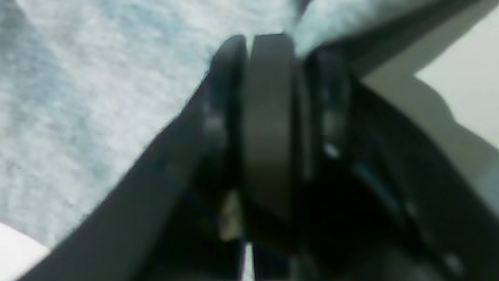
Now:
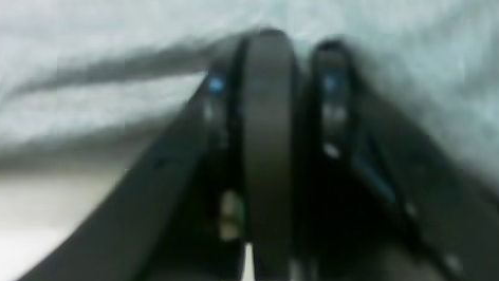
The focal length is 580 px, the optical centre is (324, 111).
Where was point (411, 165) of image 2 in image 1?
on the gripper
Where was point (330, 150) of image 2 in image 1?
on the gripper
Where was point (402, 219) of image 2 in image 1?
on the gripper
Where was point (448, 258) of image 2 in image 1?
on the gripper
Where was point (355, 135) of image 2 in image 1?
on the gripper
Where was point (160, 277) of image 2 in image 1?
on the gripper
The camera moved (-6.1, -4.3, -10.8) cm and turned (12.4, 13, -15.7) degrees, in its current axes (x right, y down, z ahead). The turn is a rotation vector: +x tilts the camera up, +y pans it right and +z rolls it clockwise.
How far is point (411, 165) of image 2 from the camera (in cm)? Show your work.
Same point in image 1: it moves with the camera, so can't triangulate
Depth by eye ~ 8.5 cm
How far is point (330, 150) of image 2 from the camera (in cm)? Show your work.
Same point in image 1: it moves with the camera, so can't triangulate
Depth by eye ~ 9.3 cm
